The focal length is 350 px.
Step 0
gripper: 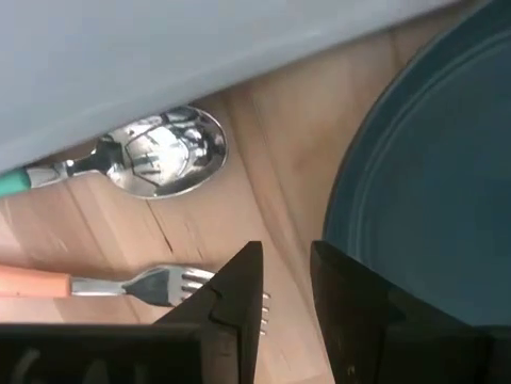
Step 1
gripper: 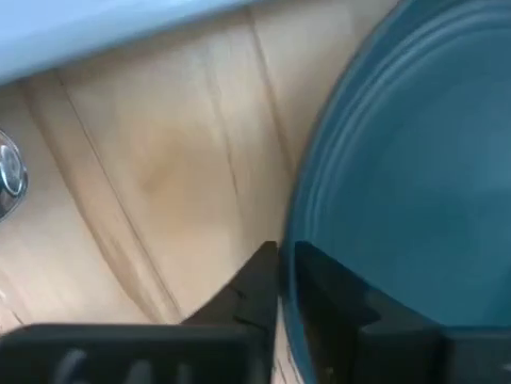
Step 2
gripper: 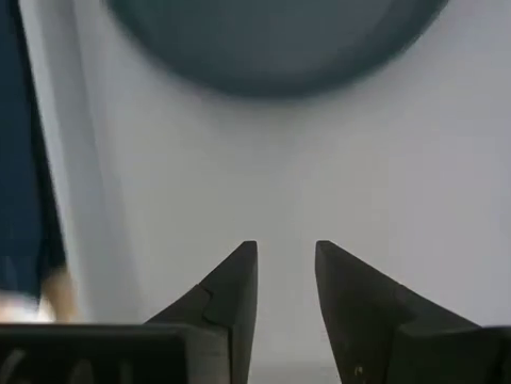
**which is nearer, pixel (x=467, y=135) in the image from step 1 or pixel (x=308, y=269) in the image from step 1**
pixel (x=308, y=269) in the image from step 1

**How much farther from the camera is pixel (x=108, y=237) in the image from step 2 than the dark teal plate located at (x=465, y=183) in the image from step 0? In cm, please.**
6.9 cm

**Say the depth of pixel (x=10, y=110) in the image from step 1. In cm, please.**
9.8 cm

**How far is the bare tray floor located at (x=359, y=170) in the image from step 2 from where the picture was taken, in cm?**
20.8 cm

